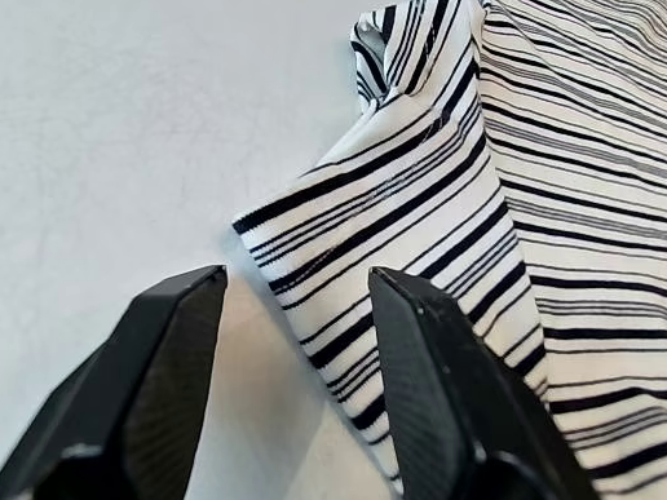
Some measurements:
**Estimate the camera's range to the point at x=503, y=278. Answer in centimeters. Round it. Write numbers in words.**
fifteen centimetres

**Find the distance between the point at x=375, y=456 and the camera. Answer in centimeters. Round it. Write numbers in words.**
twelve centimetres

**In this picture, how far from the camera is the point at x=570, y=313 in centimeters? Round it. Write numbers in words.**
sixteen centimetres

